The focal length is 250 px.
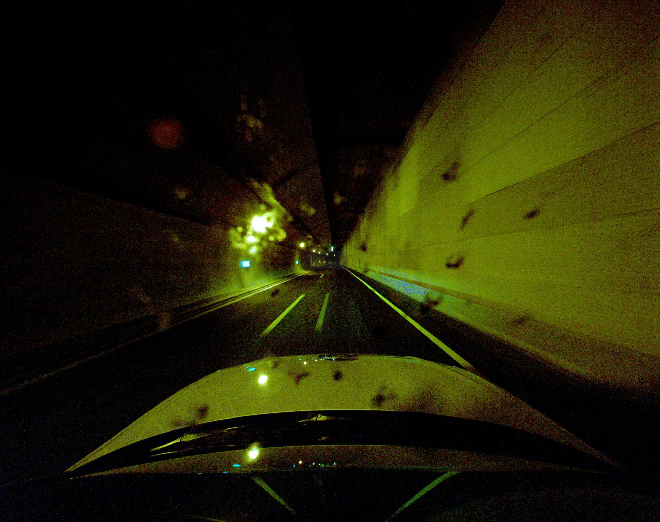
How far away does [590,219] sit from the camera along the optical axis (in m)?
3.68

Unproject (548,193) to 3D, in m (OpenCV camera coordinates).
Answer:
(3.83, -1.16, 4.43)

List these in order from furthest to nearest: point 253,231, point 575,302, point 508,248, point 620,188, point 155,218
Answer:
point 253,231 → point 155,218 → point 508,248 → point 575,302 → point 620,188

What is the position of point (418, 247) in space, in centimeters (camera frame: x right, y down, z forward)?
(390, -57, 1144)

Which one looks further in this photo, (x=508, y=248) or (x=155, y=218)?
(x=155, y=218)

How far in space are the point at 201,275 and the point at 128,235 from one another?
3690 millimetres

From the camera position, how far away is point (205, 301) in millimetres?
9205

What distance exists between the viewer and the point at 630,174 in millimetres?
3185

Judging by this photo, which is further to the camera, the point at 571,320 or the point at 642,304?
the point at 571,320

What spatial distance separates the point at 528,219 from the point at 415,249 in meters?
7.08

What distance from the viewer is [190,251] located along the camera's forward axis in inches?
372

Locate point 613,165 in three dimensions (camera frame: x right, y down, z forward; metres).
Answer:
(3.82, -1.27, 3.38)

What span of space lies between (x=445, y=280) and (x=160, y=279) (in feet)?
30.8

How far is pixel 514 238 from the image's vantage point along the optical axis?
5271 millimetres

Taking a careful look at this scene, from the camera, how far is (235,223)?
12.8 metres

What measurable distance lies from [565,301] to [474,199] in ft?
11.8

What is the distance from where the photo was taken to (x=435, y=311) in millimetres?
7126

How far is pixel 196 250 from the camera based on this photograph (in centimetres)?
987

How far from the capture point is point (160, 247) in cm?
786

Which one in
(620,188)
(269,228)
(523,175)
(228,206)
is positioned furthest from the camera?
(269,228)

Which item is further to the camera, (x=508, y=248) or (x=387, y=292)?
(x=387, y=292)

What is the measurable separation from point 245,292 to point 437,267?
345 inches

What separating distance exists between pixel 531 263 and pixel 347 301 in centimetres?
556
